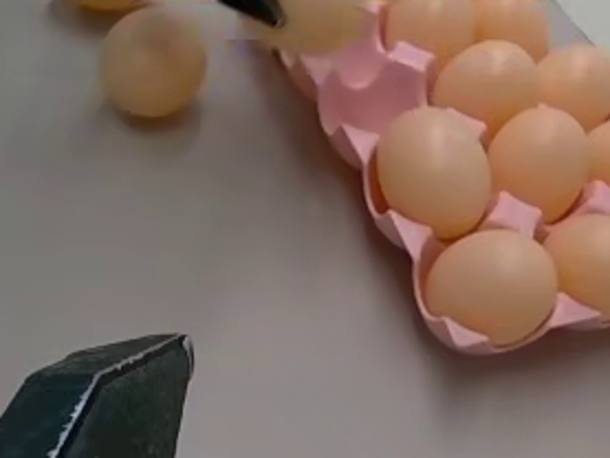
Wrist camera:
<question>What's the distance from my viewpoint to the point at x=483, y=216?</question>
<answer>306 mm</answer>
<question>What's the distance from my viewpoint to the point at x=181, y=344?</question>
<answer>101 mm</answer>
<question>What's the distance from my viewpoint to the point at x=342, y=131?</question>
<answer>325 mm</answer>
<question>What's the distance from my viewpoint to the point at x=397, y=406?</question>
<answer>274 mm</answer>
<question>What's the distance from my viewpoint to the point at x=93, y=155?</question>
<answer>339 mm</answer>
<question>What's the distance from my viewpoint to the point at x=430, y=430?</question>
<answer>268 mm</answer>
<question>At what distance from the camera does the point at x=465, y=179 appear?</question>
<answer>300 mm</answer>
